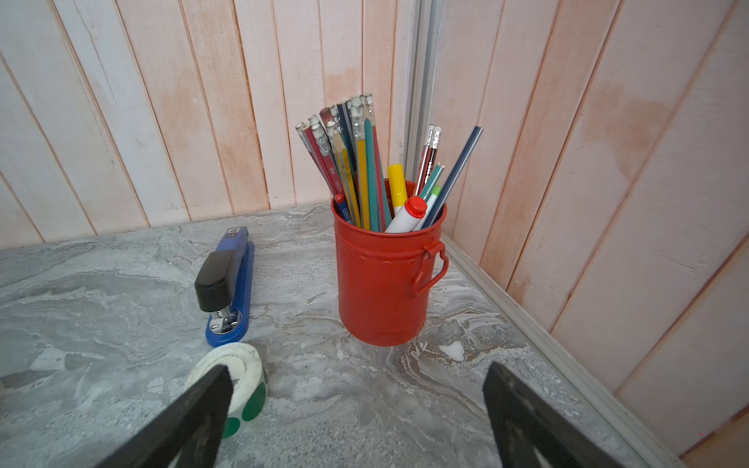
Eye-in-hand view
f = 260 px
Give the depth of the red pencil cup relative to the camera. I need it in mm. 192
Right or left: which way to slide the gripper toward the red pencil cup? right
